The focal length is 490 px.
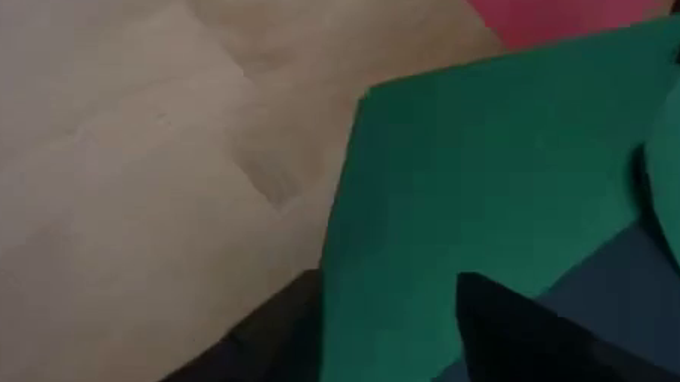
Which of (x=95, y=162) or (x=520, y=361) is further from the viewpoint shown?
(x=95, y=162)

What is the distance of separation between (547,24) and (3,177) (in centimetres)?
28.3

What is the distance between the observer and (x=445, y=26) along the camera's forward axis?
25.5 cm

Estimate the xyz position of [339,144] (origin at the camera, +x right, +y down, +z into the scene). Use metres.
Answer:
(0.000, -0.020, 0.208)

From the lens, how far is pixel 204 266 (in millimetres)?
170

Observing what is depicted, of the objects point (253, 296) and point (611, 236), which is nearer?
point (253, 296)

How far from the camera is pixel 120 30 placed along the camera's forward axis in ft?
0.596

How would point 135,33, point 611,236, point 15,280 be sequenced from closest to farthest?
point 15,280
point 135,33
point 611,236

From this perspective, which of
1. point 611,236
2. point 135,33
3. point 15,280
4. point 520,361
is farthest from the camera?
point 611,236

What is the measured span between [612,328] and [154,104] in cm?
23.9

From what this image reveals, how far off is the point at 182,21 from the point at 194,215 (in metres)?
0.078

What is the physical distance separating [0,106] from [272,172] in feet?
0.301

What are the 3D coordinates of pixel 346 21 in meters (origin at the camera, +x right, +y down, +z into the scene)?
(0.003, -0.078, 0.228)

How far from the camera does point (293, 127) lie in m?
0.201

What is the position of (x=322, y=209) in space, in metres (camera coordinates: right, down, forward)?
(-0.007, 0.007, 0.196)

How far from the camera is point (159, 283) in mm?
163

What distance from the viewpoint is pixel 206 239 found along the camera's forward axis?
173mm

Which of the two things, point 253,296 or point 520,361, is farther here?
point 253,296

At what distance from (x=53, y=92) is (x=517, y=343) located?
16.5cm

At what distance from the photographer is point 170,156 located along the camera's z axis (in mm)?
176

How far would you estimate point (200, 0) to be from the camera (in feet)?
0.653

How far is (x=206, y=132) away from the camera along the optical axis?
18.5 cm

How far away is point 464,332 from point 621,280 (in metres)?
0.211
